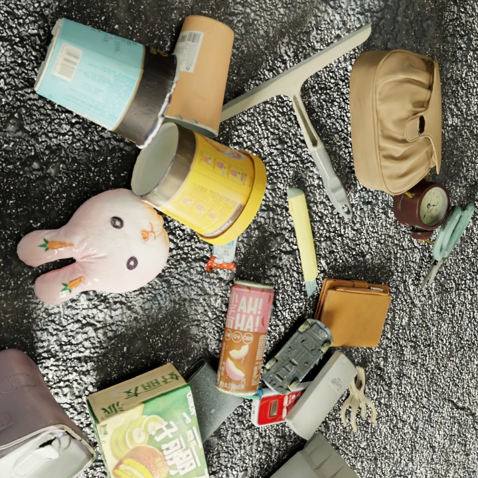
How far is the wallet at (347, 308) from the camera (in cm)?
94.5
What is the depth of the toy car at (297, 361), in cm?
88.5
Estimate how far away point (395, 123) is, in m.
0.827
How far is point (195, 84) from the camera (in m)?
0.661
